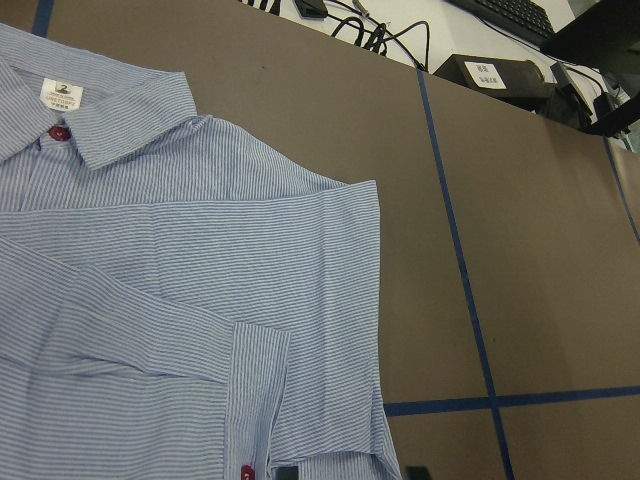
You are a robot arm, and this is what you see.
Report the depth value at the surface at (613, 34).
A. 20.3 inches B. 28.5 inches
B

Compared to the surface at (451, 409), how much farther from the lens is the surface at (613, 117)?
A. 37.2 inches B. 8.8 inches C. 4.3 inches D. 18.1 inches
D

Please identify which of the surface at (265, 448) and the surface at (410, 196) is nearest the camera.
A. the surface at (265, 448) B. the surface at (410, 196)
A

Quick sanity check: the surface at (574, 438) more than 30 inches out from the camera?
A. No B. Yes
A

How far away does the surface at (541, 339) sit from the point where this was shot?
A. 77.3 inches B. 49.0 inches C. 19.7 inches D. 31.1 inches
C

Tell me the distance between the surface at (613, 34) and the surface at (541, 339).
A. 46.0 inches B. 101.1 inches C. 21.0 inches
C

